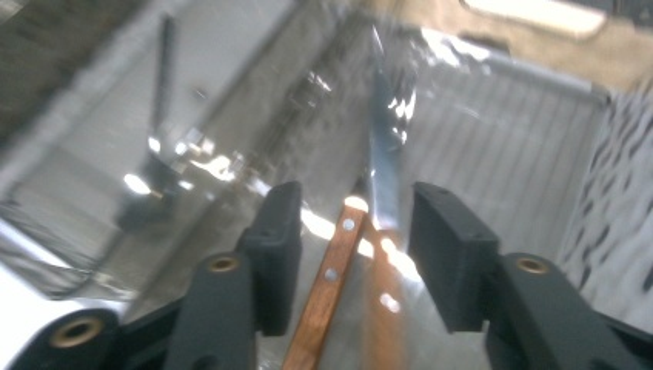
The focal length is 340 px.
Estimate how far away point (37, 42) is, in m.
0.222
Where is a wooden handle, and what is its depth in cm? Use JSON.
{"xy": [347, 227], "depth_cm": 19.9}
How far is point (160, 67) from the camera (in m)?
0.260
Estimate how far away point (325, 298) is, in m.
0.182
